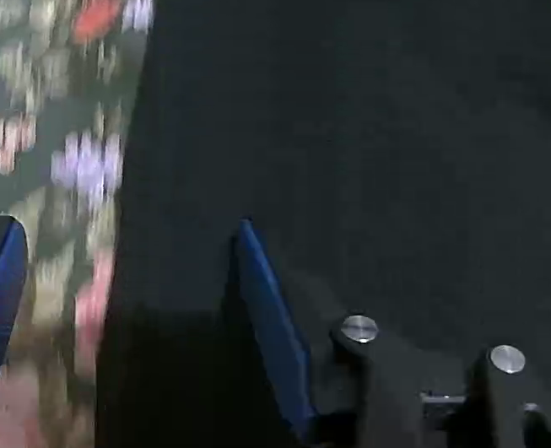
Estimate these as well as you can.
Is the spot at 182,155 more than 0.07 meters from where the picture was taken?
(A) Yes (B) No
(A)
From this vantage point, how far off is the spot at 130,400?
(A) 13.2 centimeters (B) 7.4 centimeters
(A)
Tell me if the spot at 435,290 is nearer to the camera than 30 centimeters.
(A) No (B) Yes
(B)
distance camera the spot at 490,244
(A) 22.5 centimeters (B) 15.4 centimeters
(B)
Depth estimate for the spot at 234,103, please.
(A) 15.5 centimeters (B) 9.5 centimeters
(A)
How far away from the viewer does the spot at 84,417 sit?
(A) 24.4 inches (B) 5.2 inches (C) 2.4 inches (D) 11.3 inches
(B)
